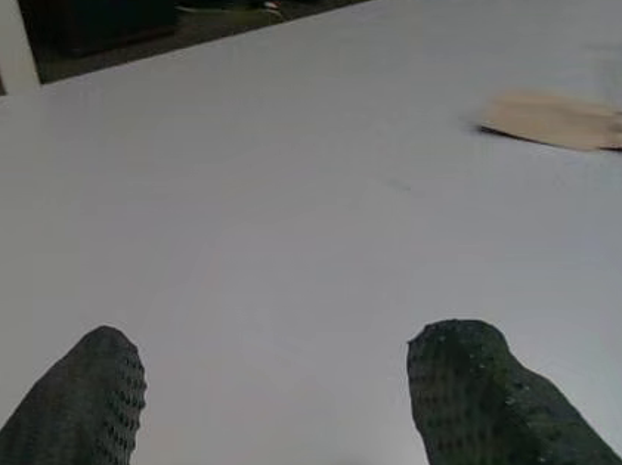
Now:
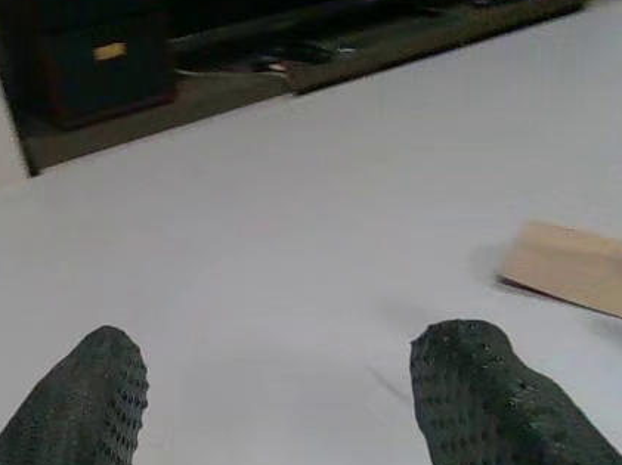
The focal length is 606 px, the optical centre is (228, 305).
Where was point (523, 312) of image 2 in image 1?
[494, 146]
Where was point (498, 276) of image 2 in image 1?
[477, 126]
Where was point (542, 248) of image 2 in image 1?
[509, 104]
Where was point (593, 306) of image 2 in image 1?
[544, 140]
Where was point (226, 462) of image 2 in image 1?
[290, 226]
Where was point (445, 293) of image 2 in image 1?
[436, 137]
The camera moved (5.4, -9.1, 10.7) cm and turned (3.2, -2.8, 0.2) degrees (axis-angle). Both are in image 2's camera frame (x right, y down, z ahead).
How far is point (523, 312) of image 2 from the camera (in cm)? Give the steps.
Match in image 1: (494, 146)
Lens distortion: small
With the camera's turn undone = (494, 146) rotated by (-3.2, 2.8, -0.2) degrees = (526, 178)
Shift in y = 178 - 312 = -134 px
Pixels from centre = 178 - 305 = -127 px
Depth = (focal length * move down - pixels from centre * move ahead) / shift = (606 * (-9.1) - (-127) * 10.7) / (-134) = (-5514.6 - (-1358.9)) / (-134) = -4155.7 / (-134) = 31.0 cm
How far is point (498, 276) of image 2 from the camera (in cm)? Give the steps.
Match in image 1: (477, 126)
Lens distortion: small
With the camera's turn undone = (477, 126) rotated by (-3.2, 2.8, -0.2) degrees = (508, 158)
Shift in y = 158 - 276 = -118 px
Pixels from centre = 158 - 305 = -147 px
Depth = (focal length * move down - pixels from centre * move ahead) / shift = (606 * (-9.1) - (-147) * 10.7) / (-118) = (-5514.6 - (-1572.9)) / (-118) = -3941.7 / (-118) = 33.4 cm
